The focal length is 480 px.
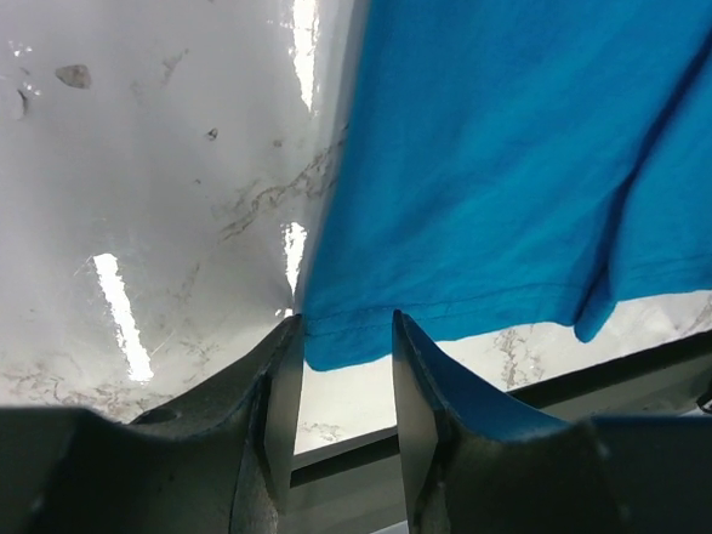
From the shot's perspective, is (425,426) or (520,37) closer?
(425,426)

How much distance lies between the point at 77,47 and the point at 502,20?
0.089m

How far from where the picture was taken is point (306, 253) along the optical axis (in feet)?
0.456

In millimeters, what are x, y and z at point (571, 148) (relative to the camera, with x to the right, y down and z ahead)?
(67, -37, 147)

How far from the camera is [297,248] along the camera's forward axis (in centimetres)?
13.6

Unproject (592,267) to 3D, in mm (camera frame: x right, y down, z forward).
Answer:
(100, 0, 201)

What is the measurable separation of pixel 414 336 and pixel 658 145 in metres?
0.111

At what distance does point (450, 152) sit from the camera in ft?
0.425

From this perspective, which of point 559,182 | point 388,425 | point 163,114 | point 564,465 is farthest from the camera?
point 388,425

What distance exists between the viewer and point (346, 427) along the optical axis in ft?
0.743

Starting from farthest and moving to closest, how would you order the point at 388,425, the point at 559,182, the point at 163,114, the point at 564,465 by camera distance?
the point at 388,425 > the point at 559,182 > the point at 163,114 > the point at 564,465

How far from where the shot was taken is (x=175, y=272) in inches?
4.97

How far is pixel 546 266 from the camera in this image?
0.189 metres

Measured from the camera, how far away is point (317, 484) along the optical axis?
0.834 ft

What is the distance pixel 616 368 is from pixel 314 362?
243mm

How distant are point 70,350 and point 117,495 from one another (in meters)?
0.109

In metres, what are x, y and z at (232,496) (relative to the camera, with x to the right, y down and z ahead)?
(-0.017, 0.031, 0.064)

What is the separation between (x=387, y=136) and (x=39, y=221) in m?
0.082

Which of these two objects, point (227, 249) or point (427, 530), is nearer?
point (427, 530)

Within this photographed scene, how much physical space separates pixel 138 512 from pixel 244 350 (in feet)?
0.380

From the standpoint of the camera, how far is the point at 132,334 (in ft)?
0.444

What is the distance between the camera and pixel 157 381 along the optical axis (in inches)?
6.05

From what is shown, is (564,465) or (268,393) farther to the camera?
(268,393)
